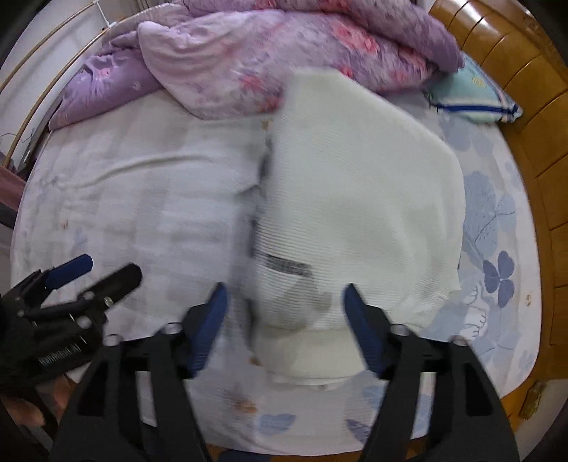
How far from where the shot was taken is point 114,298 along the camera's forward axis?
98mm

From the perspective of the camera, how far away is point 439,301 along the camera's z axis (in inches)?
9.69

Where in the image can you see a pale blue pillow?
[472, 96]

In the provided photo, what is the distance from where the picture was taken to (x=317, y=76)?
0.183 meters

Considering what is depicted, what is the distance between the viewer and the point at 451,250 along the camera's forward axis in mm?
243

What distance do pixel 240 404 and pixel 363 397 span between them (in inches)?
9.30

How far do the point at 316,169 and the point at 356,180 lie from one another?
0.041 meters

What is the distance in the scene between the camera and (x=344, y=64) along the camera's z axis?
14.91 inches

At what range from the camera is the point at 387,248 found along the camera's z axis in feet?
0.676

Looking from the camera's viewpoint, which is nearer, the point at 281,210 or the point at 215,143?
the point at 281,210

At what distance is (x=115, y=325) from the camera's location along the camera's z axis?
35.6cm

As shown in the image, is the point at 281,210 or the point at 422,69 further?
the point at 422,69

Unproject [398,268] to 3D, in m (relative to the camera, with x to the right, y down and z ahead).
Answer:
(0.125, 0.040, 0.213)

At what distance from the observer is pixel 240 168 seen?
445 mm

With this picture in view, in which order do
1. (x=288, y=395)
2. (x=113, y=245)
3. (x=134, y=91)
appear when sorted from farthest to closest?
(x=134, y=91), (x=113, y=245), (x=288, y=395)

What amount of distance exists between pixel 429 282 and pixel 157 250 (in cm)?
48.3

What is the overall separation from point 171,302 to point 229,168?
0.988 feet

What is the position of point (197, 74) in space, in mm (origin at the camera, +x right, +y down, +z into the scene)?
(-242, -439, 463)
